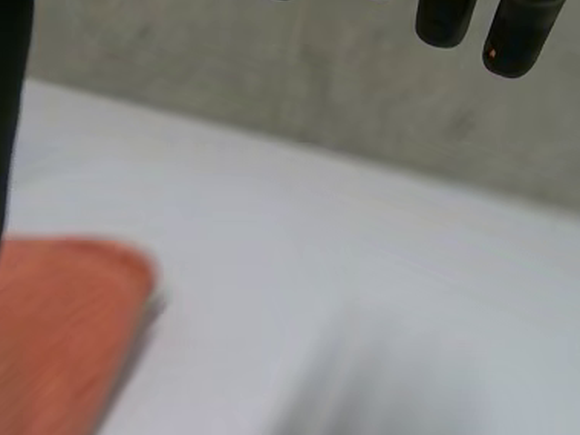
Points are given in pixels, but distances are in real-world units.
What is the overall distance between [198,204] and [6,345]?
28.5 cm

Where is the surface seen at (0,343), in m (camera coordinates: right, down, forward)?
(-0.129, 0.057, 0.263)

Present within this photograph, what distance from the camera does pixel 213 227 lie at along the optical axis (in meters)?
0.499

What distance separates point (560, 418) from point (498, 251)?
8.65 inches

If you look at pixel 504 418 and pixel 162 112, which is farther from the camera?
pixel 162 112

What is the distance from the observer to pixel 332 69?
2.359ft

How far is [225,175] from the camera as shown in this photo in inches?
24.25

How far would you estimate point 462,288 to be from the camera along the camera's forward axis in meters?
0.472

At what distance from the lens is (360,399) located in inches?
13.18

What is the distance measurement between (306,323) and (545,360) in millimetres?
156

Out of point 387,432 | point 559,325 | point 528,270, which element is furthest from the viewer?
point 528,270

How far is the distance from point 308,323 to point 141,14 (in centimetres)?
55.2

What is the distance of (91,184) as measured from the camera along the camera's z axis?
541mm

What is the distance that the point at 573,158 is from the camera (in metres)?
0.663

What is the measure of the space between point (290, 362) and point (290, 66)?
18.39 inches

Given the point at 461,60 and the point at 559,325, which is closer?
the point at 559,325

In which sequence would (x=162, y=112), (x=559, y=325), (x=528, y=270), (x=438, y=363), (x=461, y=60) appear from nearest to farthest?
(x=438, y=363) < (x=559, y=325) < (x=528, y=270) < (x=461, y=60) < (x=162, y=112)

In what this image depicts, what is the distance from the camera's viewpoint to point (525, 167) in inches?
26.89

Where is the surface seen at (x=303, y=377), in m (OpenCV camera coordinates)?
(0.007, 0.090, 0.343)

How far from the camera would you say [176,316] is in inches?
14.86

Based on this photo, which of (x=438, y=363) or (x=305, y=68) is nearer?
(x=438, y=363)

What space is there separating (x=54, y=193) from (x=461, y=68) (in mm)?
446

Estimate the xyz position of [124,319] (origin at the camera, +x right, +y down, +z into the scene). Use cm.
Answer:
(-8.7, 5.4, 31.4)
